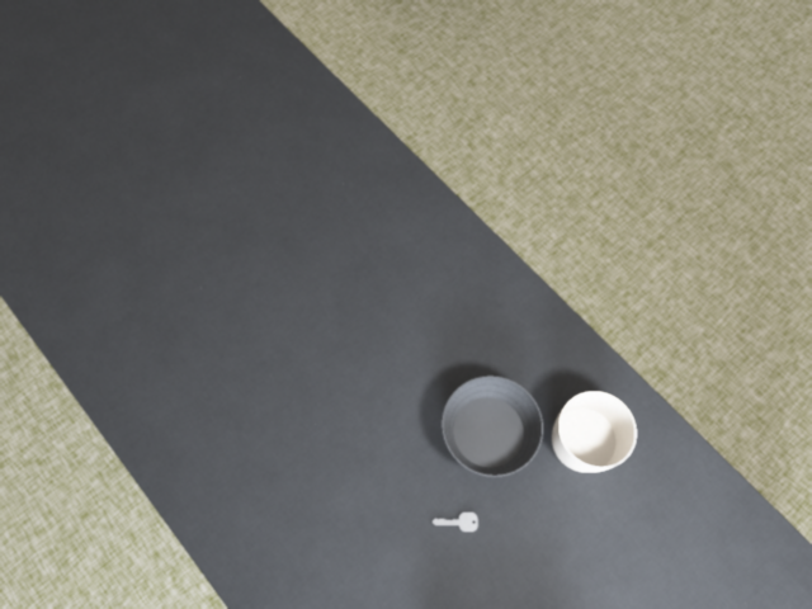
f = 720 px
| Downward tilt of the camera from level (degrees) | 69 |
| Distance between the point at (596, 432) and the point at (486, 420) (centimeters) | 13 |
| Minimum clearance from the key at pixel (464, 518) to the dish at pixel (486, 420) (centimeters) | 5 |
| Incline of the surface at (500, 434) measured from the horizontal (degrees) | 0 |
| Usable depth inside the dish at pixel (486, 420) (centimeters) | 4 |
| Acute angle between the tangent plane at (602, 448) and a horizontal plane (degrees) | 0 |
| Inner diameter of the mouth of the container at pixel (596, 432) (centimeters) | 8 |
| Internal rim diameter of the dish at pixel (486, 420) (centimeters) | 12 |
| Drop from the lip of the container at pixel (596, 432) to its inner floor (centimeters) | 6 |
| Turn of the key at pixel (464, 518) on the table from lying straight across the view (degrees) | 0 |
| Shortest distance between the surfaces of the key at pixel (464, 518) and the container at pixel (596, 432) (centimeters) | 12 |
